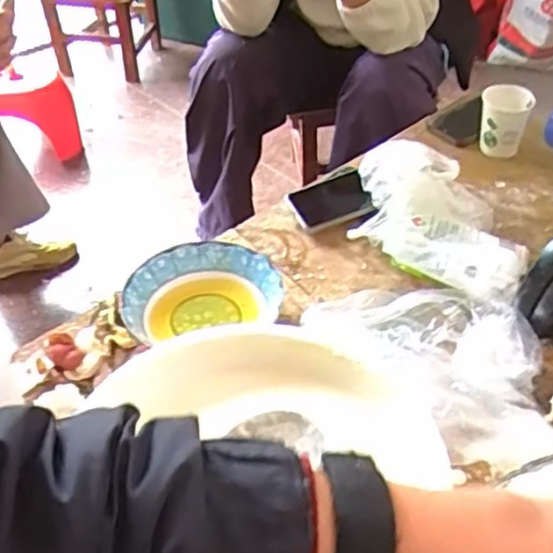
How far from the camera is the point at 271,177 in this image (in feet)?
5.953

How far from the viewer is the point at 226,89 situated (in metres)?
1.277

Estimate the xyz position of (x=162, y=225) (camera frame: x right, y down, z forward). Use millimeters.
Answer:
(-277, -125, 1709)

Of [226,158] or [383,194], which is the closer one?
[383,194]

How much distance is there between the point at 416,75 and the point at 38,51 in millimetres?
1533

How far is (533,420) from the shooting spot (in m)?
0.630

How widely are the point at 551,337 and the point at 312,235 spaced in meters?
0.312

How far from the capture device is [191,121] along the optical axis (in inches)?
53.76

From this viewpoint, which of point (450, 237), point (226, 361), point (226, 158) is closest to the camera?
point (226, 361)

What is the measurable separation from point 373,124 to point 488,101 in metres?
0.271

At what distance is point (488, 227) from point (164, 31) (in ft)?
6.456

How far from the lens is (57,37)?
2.388m

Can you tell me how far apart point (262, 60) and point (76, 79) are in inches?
52.78

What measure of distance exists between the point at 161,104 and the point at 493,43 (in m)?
1.126

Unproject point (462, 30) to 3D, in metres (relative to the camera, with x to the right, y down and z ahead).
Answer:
(0.404, -0.536, 1.525)

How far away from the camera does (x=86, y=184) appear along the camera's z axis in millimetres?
1928

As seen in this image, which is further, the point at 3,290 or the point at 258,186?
the point at 258,186

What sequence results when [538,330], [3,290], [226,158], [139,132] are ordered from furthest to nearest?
[139,132]
[3,290]
[226,158]
[538,330]

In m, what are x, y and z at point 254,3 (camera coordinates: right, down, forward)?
(-0.037, -0.470, 1.200)

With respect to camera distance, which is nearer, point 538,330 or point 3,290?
point 538,330

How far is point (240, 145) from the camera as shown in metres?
1.349

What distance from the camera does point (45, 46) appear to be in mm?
2362

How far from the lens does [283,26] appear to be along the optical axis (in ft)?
4.259
